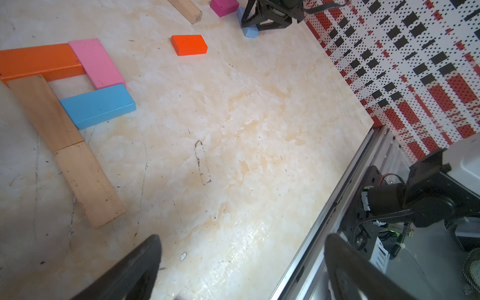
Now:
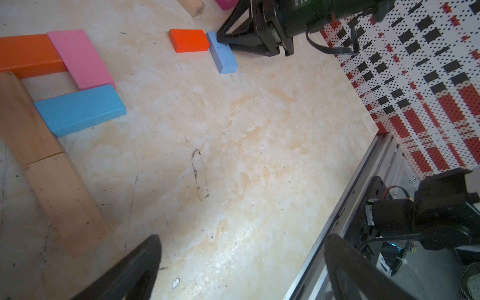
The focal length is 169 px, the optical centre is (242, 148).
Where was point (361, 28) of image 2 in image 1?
[351, 27]
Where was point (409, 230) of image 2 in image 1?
[400, 208]
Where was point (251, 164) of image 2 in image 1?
[249, 154]
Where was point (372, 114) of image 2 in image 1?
[367, 108]
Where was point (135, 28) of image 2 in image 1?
[141, 36]
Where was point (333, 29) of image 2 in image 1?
[325, 30]
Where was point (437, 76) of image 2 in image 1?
[426, 68]
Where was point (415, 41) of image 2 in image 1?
[403, 36]
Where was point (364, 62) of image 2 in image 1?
[356, 59]
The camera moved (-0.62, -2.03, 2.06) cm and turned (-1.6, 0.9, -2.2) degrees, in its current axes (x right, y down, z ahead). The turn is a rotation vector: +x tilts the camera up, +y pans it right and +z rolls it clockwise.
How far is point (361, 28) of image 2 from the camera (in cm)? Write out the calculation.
In image 1: (351, 27)
Lens distortion: small, but non-square pixels can throw off triangulation
Estimated depth ≈ 45.4 cm
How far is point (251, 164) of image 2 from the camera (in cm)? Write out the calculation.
In image 1: (249, 154)
Lens distortion: small
Without the rotation = (249, 154) rotated by (1.6, -0.9, 2.2) degrees = (246, 149)
Shift in y = 149 − 164 = -15 px
Pixels from centre = 149 − 148 = 1 px
Depth = (focal length × move down − pixels from centre × move ahead) / shift = (169 × (-2.03) − 1 × 2.06) / (-15) = (-343.07 − 2.06) / (-15) = -345.13 / (-15) = 23.0 cm
